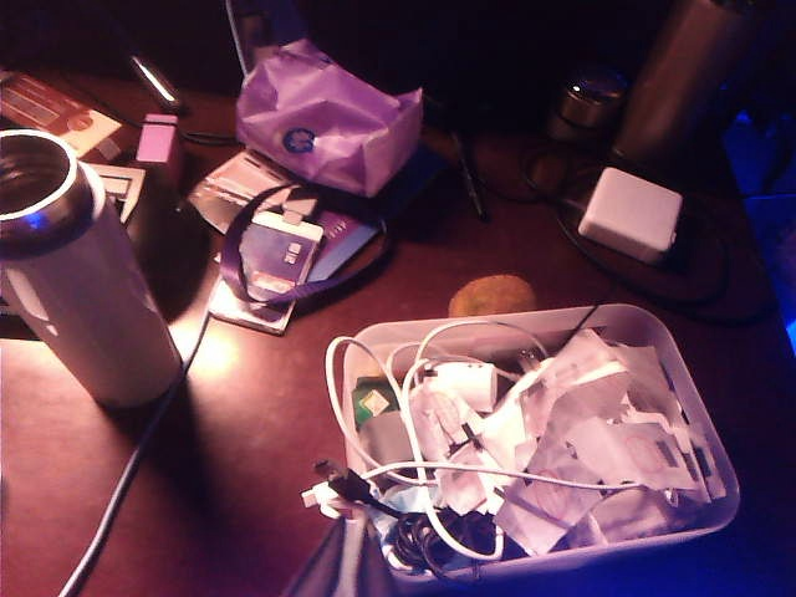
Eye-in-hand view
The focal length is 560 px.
tool tip to the translucent box located at [678, 374] along axis	24.1 cm
required lateral move for the purple bag located at [326, 115]	left
left/right shift for the translucent box located at [678, 374]	18.5 cm to the right
